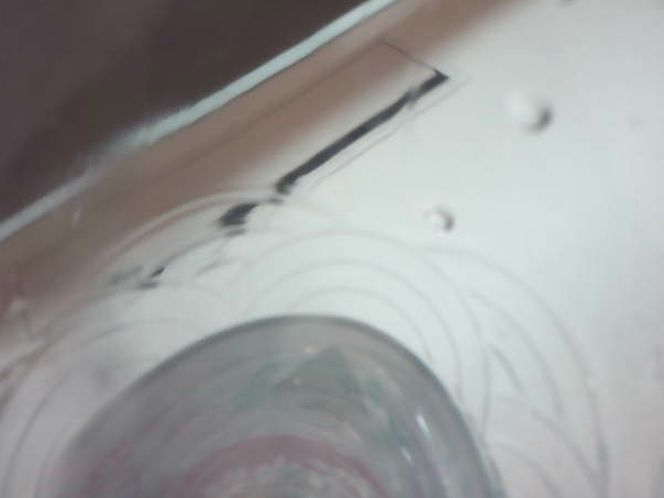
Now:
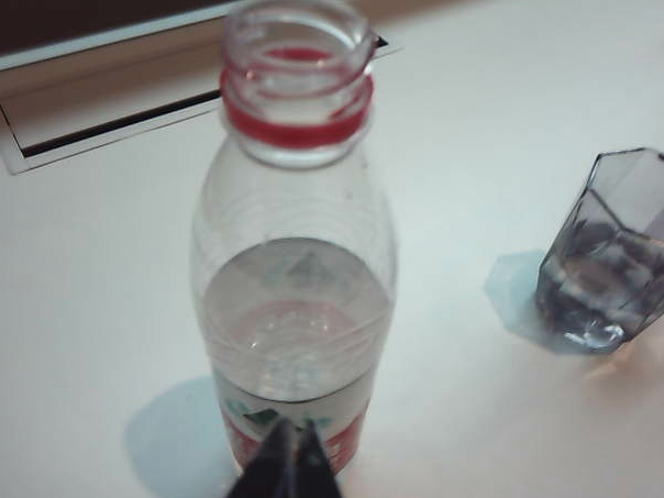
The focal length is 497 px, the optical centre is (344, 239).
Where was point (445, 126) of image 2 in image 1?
[541, 201]
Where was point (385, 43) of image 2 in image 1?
[444, 78]
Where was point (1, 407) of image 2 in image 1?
out of view
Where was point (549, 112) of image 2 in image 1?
out of view
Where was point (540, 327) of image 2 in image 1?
out of view
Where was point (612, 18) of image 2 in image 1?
out of view
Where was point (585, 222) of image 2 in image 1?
out of view
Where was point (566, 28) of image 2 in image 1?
out of view
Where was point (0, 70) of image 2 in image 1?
[11, 232]
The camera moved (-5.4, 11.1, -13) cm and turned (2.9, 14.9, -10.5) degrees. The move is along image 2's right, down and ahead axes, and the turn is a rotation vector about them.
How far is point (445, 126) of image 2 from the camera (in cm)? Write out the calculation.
Same point in image 1: (541, 201)
Lens distortion: small
With the camera's turn undone = (541, 201) rotated by (-2.9, -14.9, 10.5) degrees = (404, 251)
Parallax in y = 251 - 126 = 125 px
Pixels from centre = 251 - 239 = 12 px
Depth = (focal length · move down - pixels from centre · move ahead) / parallax = (497 · 11.1 - 12 · (-13)) / 125 = (5516.7 - (-156)) / 125 = 5672.7 / 125 = 45.4 cm
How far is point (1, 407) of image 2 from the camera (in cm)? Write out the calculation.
Same point in image 1: out of view, so can't triangulate
Depth by eye ≈ 26.7 cm
